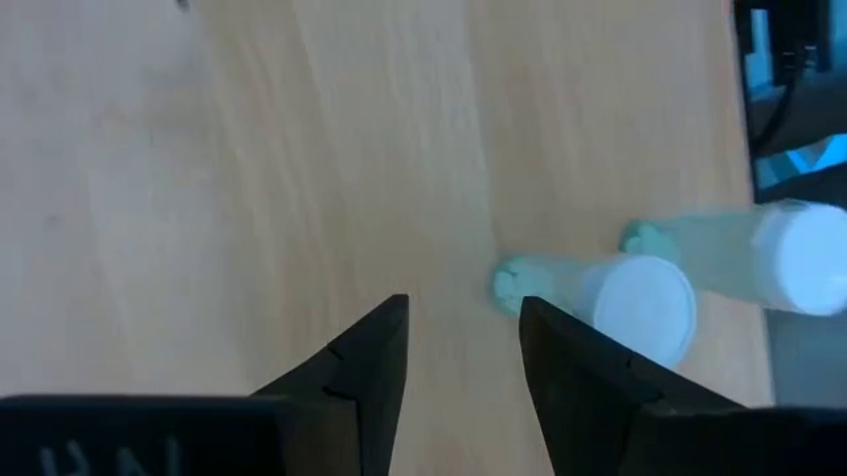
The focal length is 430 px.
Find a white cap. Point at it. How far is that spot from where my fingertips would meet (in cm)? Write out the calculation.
Where the fingertips would meet: pixel (467, 316), depth ≈ 11.0 cm
White cap: pixel (801, 233), depth ≈ 10.2 cm
Ahead = object depth - fingertip depth = 10.2 - 11.0 = -0.8 cm
Right of the fingertips ≈ 8.0 cm
Down from the fingertips ≈ -2.1 cm
Distance = √(ahead² + right² + down²) = √((-0.8)² + 8.0² + (-2.1)²) = 8.3 cm
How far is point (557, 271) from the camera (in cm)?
11.3
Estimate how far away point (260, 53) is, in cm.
13.3
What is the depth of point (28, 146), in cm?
15.8
